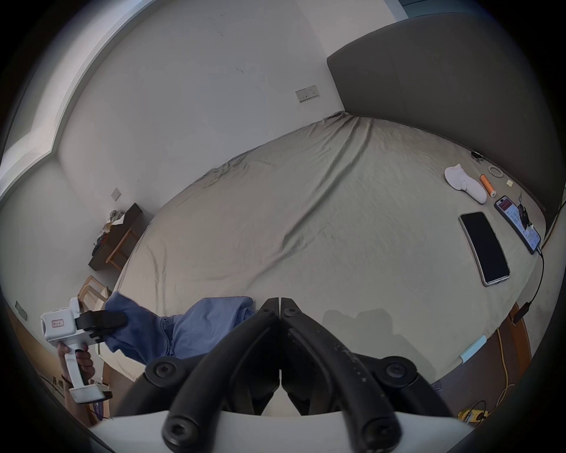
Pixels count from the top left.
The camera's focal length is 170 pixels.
> The surface at x=347, y=140 — depth? Tell me briefly.
Roughly 64.5 centimeters from the viewpoint.
> The surface at x=378, y=317 and the surface at x=332, y=122: distance? Tell me briefly.
Around 120.5 centimeters, point to point.
> Q: distance between the surface at x=257, y=133 and the surface at x=330, y=198? Tell me briefly.
I get 109.4 centimeters.
> Between the surface at x=193, y=276 and the surface at x=424, y=236, which is nearer the lens? Tell me briefly.
That's the surface at x=424, y=236.
> What's the range from the camera to the surface at x=378, y=317? Tell me briefly.
Roughly 19.3 centimeters from the viewpoint.
> Estimate the distance between the camera and the surface at x=332, y=122. Tell me briefly.
Estimated at 100.3 centimeters.
> depth of the surface at x=257, y=133
Tell me briefly.
I'd say 120.8 centimeters.
